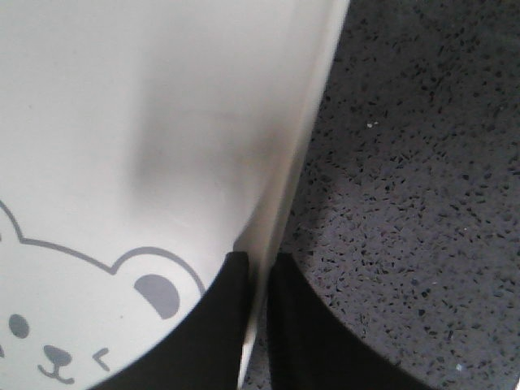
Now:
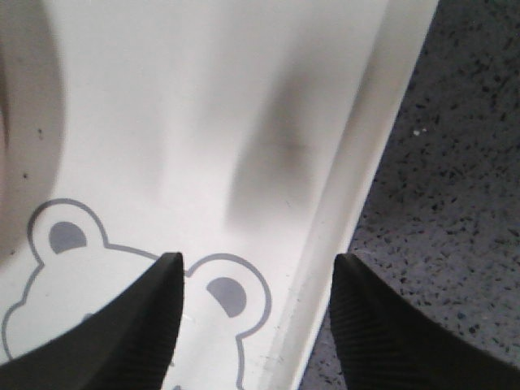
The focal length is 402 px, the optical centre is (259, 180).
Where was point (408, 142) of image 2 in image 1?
[363, 133]
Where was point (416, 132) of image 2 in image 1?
[369, 125]
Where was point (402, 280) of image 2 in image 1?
[363, 252]
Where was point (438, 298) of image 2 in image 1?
[394, 267]
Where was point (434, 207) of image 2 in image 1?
[386, 188]
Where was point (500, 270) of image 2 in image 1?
[445, 240]
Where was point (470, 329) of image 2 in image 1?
[423, 293]
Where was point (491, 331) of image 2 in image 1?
[440, 294]
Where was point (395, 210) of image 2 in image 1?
[355, 191]
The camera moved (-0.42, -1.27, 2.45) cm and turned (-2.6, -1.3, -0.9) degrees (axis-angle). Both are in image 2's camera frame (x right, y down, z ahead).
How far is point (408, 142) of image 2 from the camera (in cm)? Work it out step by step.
Same point in image 1: (363, 133)
Lens distortion: small
Without the rotation = (363, 133) rotated by (2.6, 1.3, 0.9) degrees = (374, 116)
Shift in x = 374 - 408 = -34 px
Pixels from centre = 374 - 259 = 115 px
Depth = (focal length · move right - pixels from centre · move ahead) / shift = (402 · (-0.42) - 115 · 2.45) / (-34) = (-168.84 - 281.75) / (-34) = -450.59 / (-34) = 13.3 cm
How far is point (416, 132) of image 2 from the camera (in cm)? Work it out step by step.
Same point in image 1: (369, 125)
Lens distortion: small
Without the rotation = (369, 125) rotated by (2.6, 1.3, 0.9) degrees = (381, 108)
Shift in x = 381 - 416 = -35 px
Pixels from centre = 381 - 259 = 122 px
Depth = (focal length · move right - pixels from centre · move ahead) / shift = (402 · (-0.42) - 122 · 2.45) / (-35) = (-168.84 - 298.9) / (-35) = -467.74 / (-35) = 13.4 cm
